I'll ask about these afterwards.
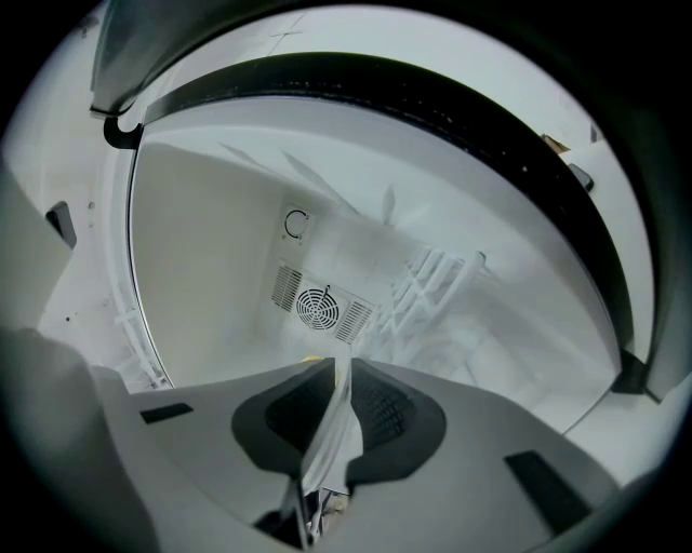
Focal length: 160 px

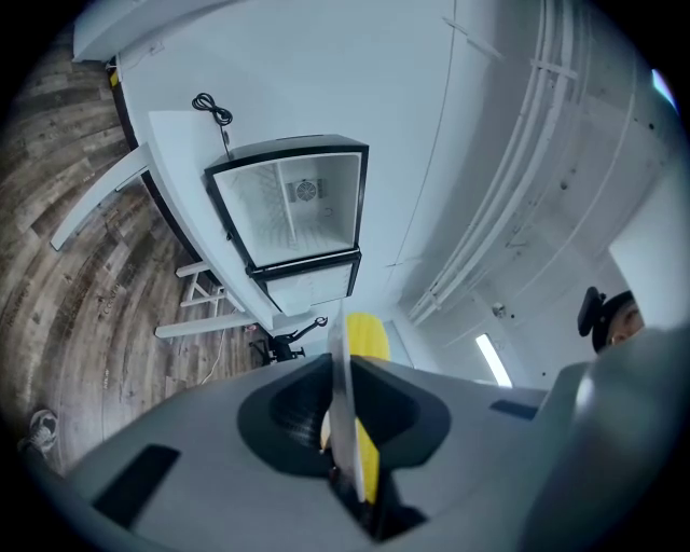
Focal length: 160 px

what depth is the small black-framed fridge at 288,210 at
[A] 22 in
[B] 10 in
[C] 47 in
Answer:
A
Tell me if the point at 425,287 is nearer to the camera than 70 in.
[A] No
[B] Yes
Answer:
A
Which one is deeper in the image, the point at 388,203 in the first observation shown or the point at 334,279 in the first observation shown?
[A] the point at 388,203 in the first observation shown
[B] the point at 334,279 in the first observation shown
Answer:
B
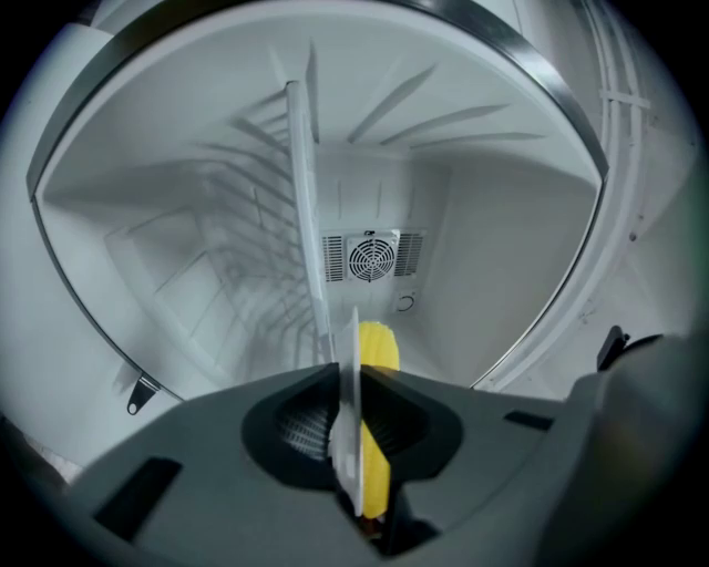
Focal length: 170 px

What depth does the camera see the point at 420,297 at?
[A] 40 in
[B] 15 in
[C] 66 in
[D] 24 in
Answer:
B
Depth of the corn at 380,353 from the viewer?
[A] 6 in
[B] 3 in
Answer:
A
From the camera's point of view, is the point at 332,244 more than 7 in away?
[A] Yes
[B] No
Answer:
A
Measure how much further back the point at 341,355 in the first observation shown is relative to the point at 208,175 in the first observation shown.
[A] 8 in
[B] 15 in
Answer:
A
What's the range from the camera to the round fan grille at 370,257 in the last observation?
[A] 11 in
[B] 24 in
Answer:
A
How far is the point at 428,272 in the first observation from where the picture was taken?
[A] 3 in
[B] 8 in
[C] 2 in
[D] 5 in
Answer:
D
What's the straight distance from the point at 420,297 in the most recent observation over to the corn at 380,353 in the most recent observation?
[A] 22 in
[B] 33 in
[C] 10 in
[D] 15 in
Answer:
C
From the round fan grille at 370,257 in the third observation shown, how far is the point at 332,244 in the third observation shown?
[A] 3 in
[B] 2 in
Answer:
A
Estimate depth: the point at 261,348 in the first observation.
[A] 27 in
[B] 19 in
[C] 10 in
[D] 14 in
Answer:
D
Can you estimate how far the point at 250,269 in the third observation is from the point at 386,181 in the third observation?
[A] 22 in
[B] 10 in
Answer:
B
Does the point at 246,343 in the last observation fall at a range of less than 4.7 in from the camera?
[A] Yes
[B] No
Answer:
B
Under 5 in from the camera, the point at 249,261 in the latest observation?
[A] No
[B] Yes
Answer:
A
